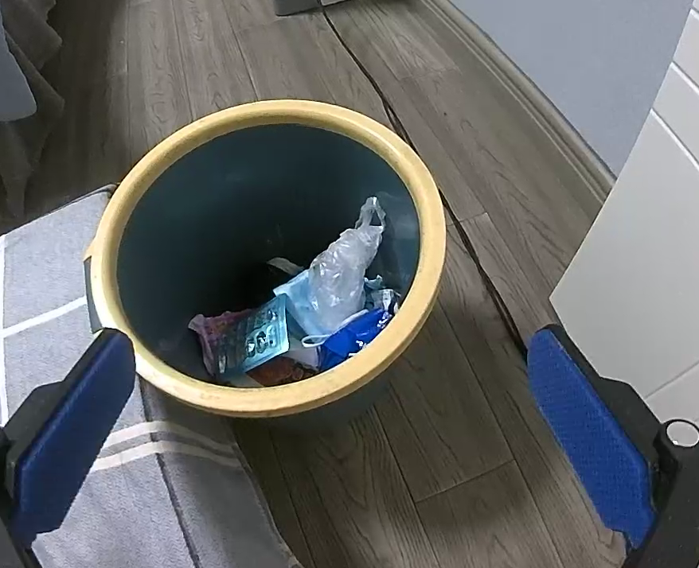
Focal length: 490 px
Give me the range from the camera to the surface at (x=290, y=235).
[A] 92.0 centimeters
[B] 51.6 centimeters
[B]
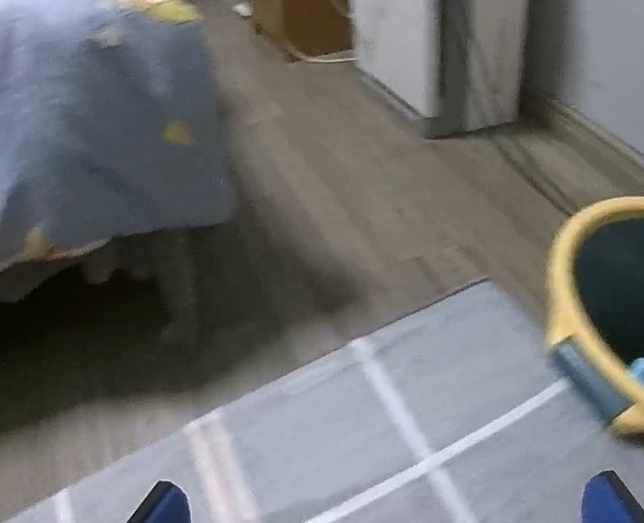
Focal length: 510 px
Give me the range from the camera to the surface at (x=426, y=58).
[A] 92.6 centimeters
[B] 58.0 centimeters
[A]
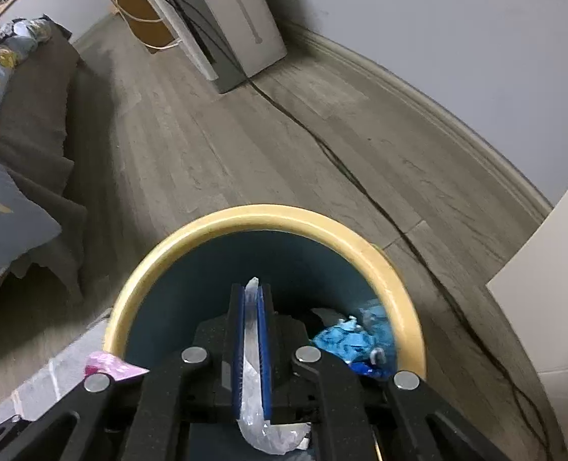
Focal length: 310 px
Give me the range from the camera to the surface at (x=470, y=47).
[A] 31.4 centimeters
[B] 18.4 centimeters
[A]
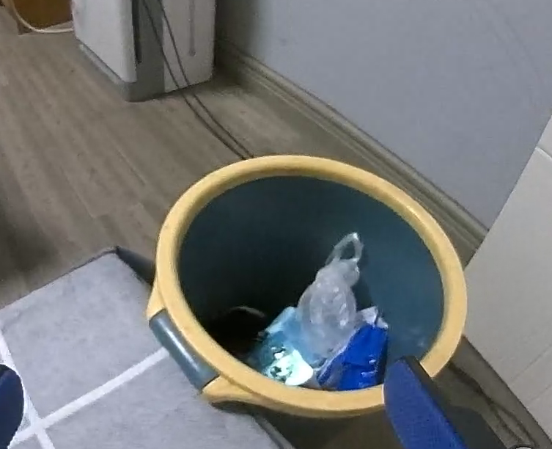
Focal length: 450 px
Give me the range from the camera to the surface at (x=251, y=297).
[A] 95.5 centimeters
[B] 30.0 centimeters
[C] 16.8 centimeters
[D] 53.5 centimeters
[D]
